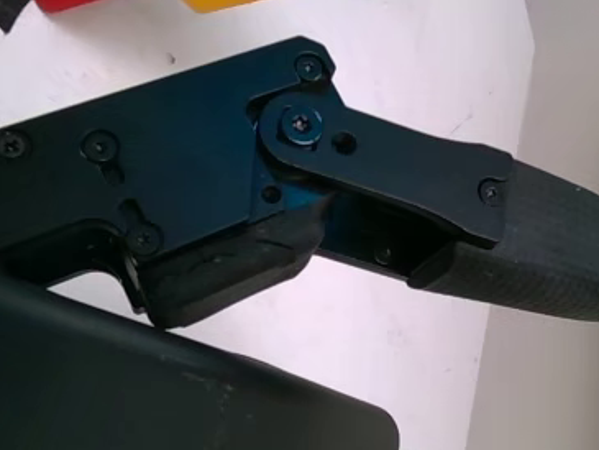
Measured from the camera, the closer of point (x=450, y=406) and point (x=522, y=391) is point (x=450, y=406).
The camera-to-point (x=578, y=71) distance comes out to 103.7cm.
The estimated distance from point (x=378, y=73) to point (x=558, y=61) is 71.6cm.
